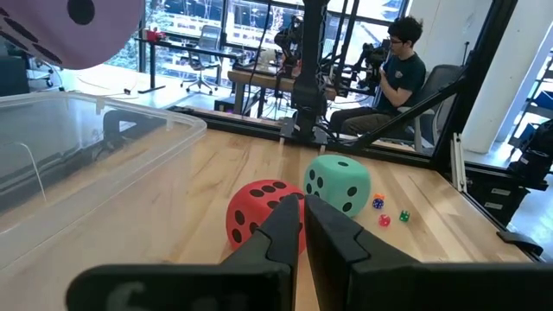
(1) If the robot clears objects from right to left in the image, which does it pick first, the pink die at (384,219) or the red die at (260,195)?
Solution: the pink die
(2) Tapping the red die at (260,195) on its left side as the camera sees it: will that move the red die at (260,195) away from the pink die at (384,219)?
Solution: no
